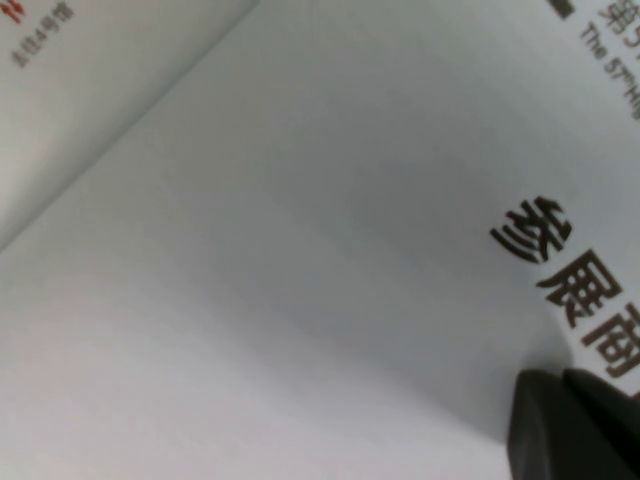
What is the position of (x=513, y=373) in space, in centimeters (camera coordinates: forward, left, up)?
(12.5, -4.0, -2.5)

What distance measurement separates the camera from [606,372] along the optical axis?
12.3 centimetres

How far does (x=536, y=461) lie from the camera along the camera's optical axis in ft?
0.330

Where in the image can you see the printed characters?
(570, 290)

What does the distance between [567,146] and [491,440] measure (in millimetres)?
61

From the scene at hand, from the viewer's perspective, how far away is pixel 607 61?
0.119 metres

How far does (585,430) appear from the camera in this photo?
0.092m

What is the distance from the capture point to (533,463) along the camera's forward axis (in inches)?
4.07

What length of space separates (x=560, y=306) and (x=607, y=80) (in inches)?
1.78

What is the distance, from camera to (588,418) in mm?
96

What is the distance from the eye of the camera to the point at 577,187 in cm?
12.0

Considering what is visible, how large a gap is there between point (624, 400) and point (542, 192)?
0.042 metres

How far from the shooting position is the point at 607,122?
0.392ft

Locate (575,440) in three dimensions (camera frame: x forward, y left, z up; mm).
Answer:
(89, -37, -27)
